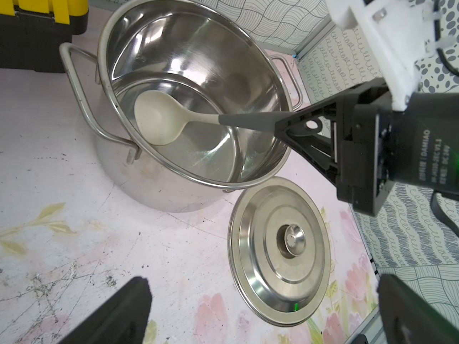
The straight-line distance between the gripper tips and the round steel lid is 393mm.
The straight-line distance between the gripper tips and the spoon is 322mm.
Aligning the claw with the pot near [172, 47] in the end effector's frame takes 151mm to the left and 56mm up.
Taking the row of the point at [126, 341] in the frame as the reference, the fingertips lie above it.
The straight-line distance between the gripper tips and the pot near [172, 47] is 402mm.
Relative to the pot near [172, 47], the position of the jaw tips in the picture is lower.
